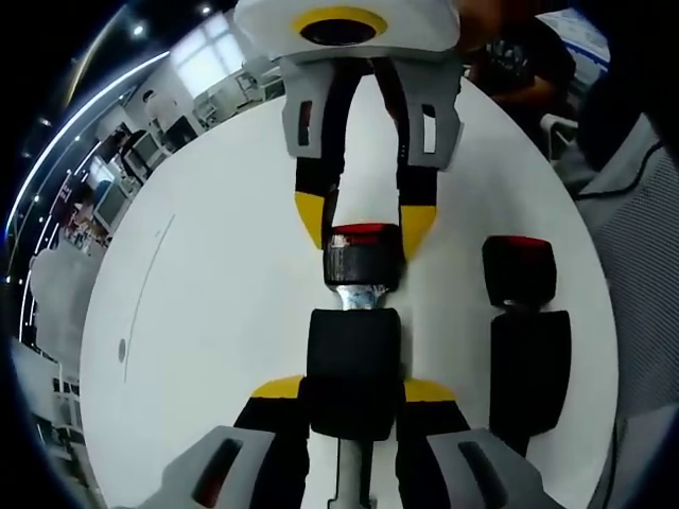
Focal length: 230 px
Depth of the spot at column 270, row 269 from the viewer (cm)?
17.8 centimeters
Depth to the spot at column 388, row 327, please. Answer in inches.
4.5 inches
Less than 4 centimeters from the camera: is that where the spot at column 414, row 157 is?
no
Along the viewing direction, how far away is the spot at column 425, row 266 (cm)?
15.0 centimeters
